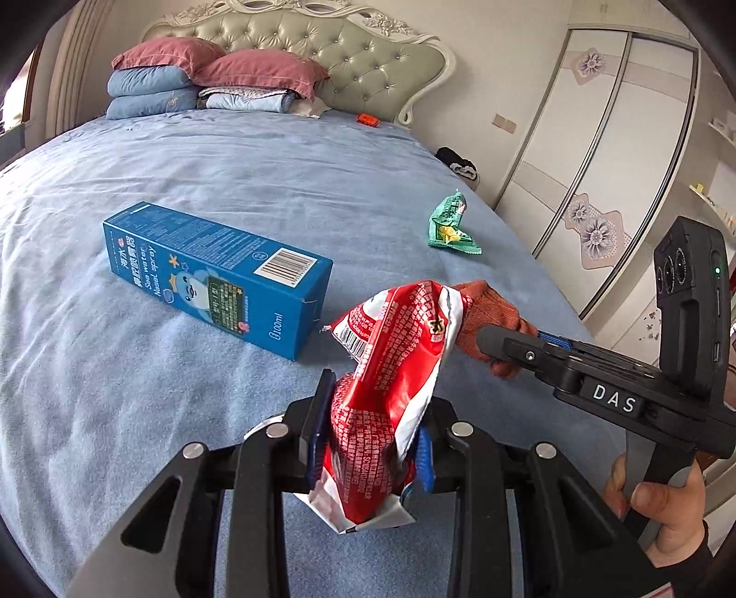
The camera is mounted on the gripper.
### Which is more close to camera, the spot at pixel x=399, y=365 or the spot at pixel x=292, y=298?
The spot at pixel x=399, y=365, by the look of it.

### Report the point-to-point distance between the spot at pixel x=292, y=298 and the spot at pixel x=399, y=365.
They're about 6.5 cm apart.

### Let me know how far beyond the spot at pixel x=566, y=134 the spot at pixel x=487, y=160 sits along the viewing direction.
Close to 53.4 cm.

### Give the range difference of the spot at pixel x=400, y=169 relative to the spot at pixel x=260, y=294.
About 46.1 cm further away.

